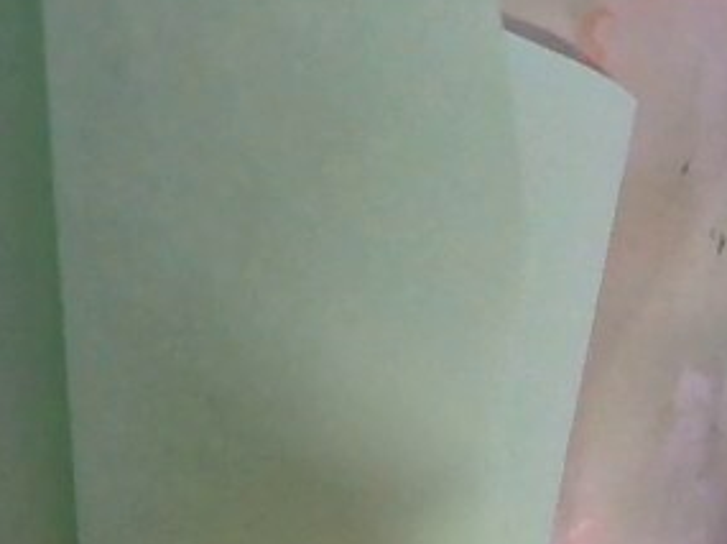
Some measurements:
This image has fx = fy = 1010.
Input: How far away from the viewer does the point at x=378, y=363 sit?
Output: ~3.5 in.
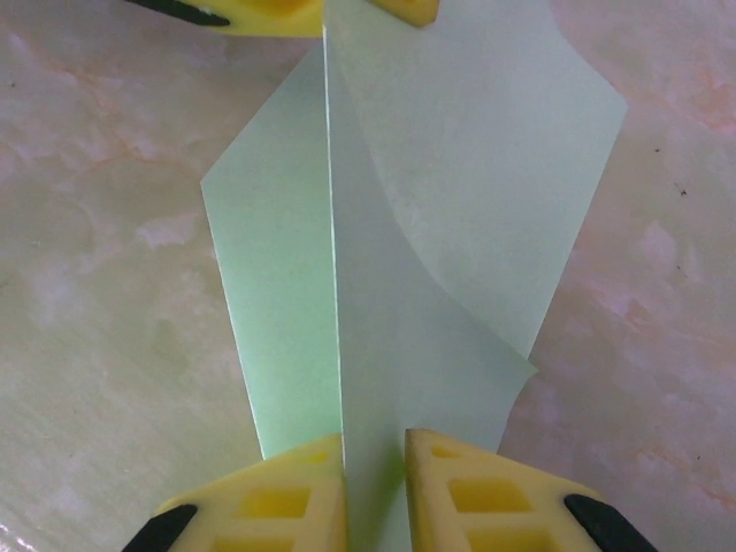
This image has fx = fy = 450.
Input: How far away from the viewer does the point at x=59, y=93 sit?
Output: ~4.5 in.
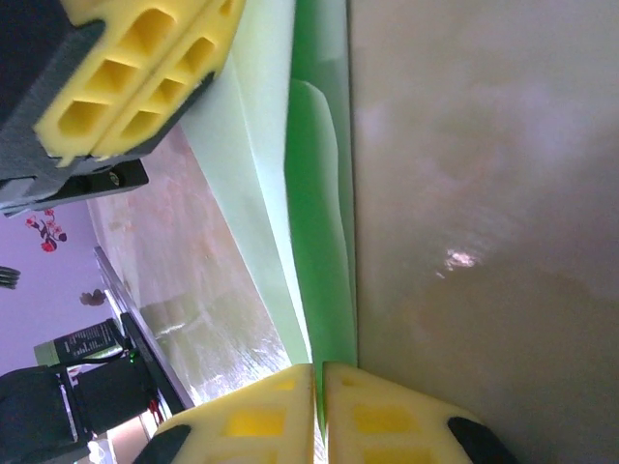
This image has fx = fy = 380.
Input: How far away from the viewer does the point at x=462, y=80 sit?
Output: ~2.0 in.
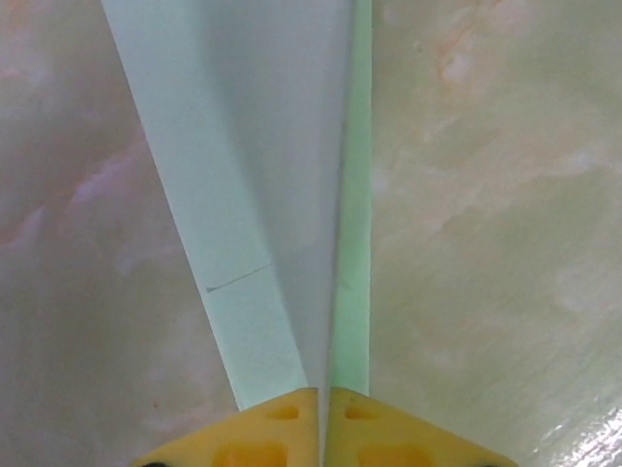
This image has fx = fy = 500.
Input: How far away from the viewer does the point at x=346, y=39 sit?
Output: ~4.5 in.
